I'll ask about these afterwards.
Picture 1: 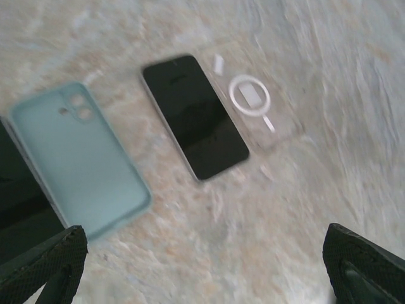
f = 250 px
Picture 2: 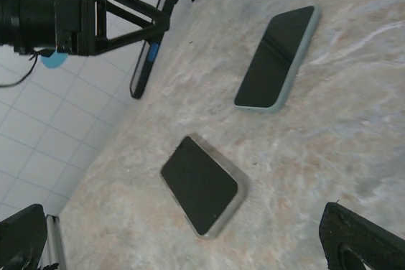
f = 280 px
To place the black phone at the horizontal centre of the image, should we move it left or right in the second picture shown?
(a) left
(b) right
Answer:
a
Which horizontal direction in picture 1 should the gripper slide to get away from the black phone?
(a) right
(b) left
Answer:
a
